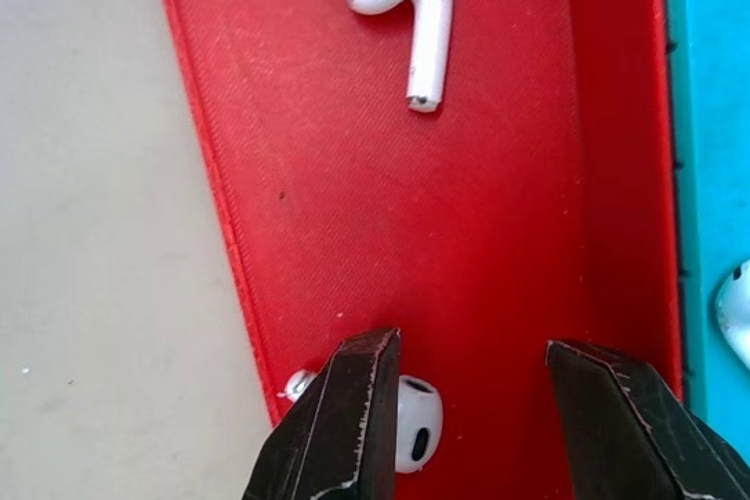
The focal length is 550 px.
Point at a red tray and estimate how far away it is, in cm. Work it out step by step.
Position in the image: (499, 224)
Opposite edges: (243, 301), (676, 283)
Size in the image = sqrt((676 - 243)^2 + (301 - 283)^2) = 433 px
Physical size: about 8.0 cm
Distance from the camera = focal length * physical size / size in the image = 550 * 8.0 / 433 = 10.2 cm
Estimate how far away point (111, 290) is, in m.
0.109
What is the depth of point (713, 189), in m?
0.112
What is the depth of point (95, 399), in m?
0.115
